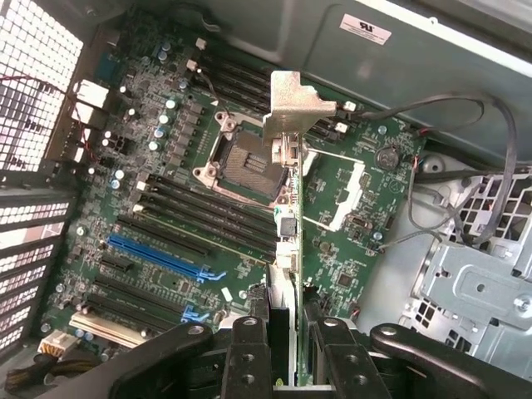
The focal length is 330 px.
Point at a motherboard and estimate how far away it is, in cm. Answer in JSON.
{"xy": [178, 229], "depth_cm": 29.7}
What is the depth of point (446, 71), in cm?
20.4
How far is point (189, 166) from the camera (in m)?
0.31
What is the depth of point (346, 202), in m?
0.26
